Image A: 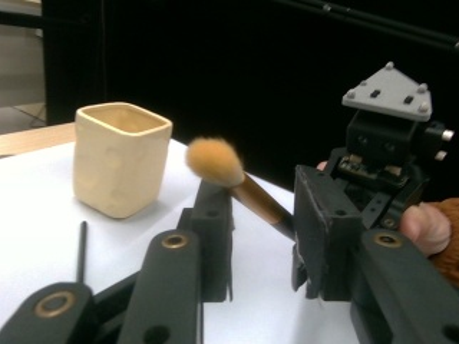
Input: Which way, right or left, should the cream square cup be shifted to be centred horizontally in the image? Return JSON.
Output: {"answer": "right"}
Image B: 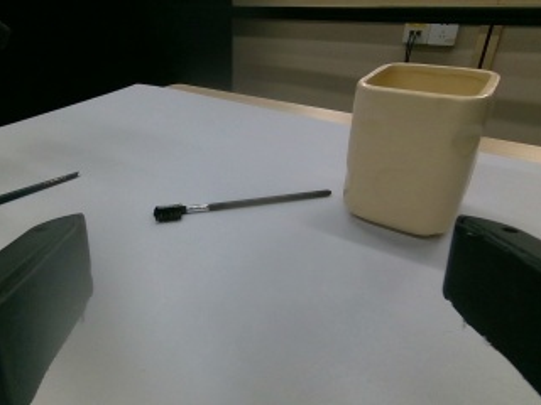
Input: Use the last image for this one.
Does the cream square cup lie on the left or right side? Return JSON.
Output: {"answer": "right"}
